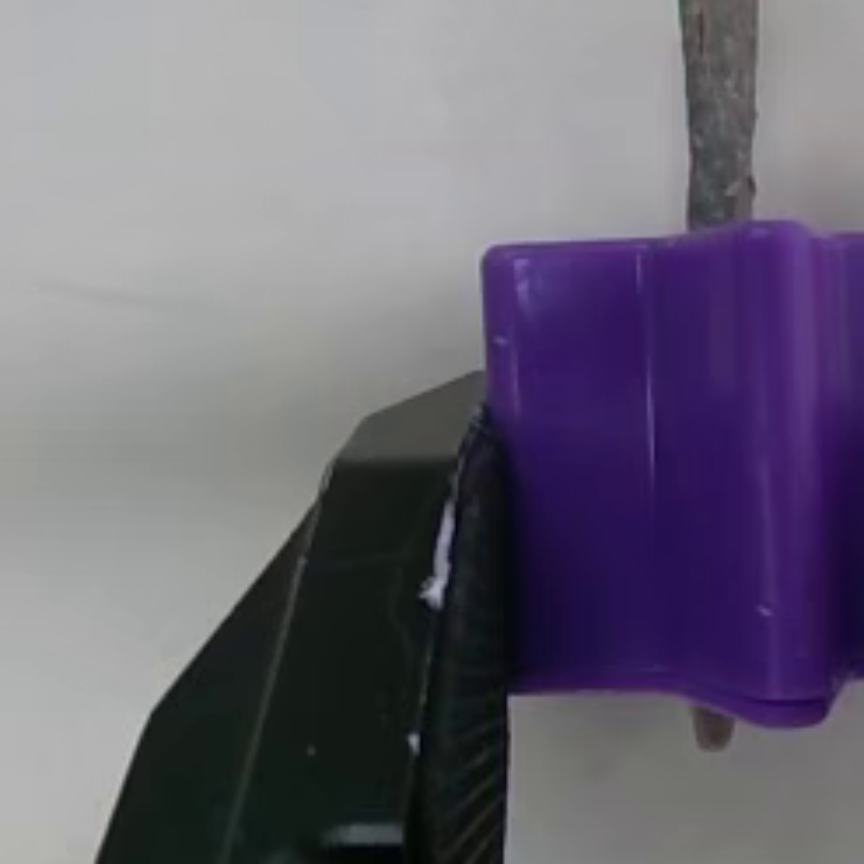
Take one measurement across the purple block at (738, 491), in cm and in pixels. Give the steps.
True size ≈ 2.9 cm
Opposite edges: (728, 226), (747, 719)
Size in the image = √((747 - 728)² + (719 - 226)²) = 493 px
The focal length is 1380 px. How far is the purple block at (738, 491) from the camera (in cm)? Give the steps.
Depth = focal length × true size / size in the image = 1380 × 2.9 / 493 = 8.1 cm
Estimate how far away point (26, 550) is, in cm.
10.5
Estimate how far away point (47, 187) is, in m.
0.106
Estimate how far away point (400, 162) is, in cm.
10.5
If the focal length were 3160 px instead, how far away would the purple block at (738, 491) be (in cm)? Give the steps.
Depth = focal length × true size / size in the image = 3160 × 2.9 / 493 = 18.6 cm
